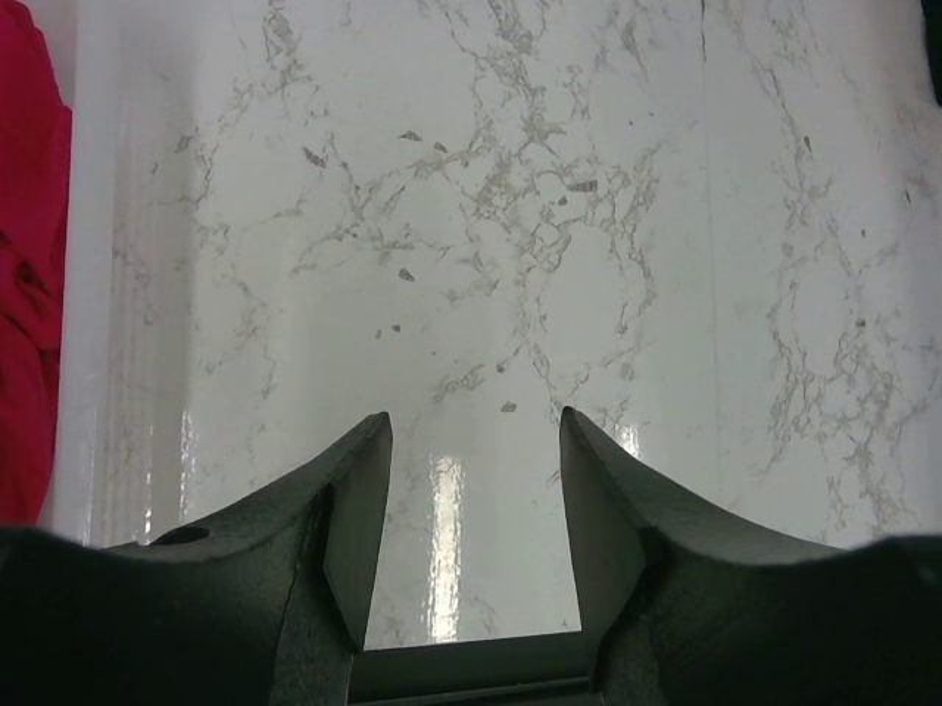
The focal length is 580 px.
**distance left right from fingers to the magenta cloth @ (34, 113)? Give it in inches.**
7.5 in left

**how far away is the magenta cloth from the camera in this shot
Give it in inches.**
9.7 in

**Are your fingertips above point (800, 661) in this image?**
yes

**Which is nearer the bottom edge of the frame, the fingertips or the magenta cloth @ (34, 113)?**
the fingertips

